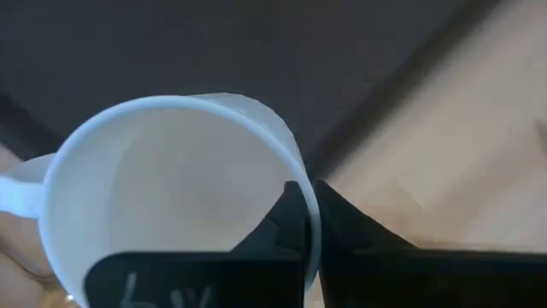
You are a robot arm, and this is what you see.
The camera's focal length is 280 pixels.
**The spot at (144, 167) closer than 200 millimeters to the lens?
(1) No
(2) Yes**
2

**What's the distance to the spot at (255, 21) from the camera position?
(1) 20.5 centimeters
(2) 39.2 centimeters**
1

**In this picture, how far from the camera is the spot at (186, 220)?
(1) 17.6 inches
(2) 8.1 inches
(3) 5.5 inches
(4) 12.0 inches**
3

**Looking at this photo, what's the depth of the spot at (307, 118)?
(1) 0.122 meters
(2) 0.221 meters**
2

